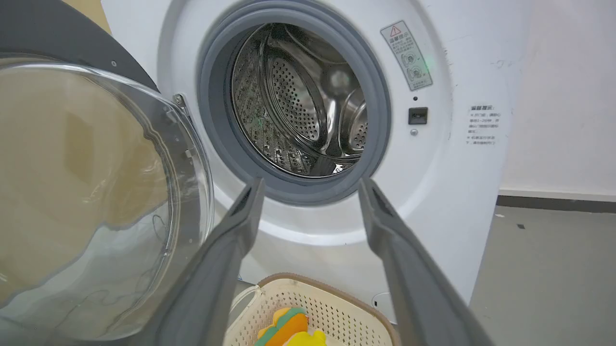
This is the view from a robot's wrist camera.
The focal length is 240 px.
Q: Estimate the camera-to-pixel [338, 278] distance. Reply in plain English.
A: 488 millimeters from the camera.
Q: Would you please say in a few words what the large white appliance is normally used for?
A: Washing clothes
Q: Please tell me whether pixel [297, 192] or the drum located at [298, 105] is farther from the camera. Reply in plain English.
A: The drum located at [298, 105] is the more distant one.
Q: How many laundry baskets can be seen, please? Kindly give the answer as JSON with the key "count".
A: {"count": 1}
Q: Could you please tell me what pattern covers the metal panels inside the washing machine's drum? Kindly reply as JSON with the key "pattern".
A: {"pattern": "small round holes"}
